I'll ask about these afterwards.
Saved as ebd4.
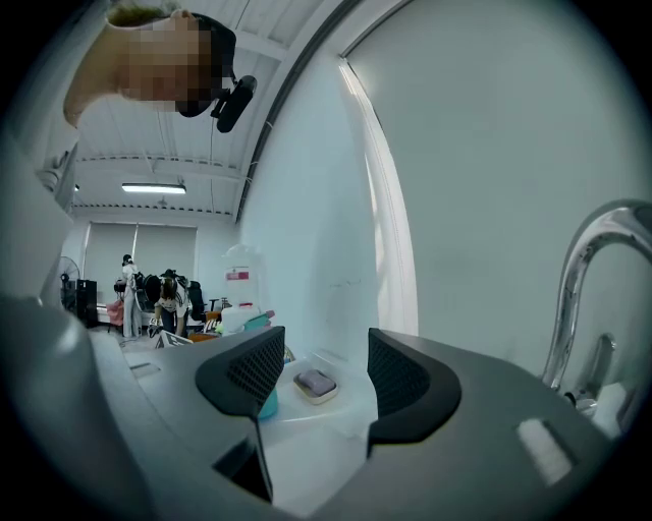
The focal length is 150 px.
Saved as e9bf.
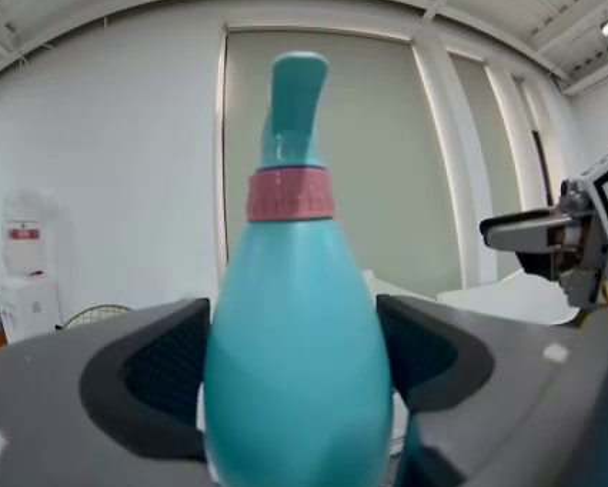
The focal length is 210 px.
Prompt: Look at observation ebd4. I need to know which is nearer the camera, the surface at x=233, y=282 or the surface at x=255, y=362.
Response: The surface at x=255, y=362.

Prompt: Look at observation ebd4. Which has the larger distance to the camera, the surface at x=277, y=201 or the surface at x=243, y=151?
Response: The surface at x=243, y=151.

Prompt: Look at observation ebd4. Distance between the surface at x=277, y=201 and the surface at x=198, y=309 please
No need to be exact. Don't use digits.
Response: Three hundred forty-four centimetres.

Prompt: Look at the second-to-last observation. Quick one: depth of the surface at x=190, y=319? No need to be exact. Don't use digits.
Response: Two hundred fifty-five centimetres.

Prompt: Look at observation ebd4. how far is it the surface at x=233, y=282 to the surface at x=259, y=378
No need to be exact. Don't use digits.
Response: One hundred twenty-two centimetres.

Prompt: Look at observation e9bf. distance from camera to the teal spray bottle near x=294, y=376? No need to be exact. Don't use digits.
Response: Six centimetres.

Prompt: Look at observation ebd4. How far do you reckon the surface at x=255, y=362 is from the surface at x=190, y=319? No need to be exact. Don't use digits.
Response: Four hundred four centimetres.

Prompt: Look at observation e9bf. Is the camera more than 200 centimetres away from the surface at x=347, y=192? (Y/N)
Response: N.

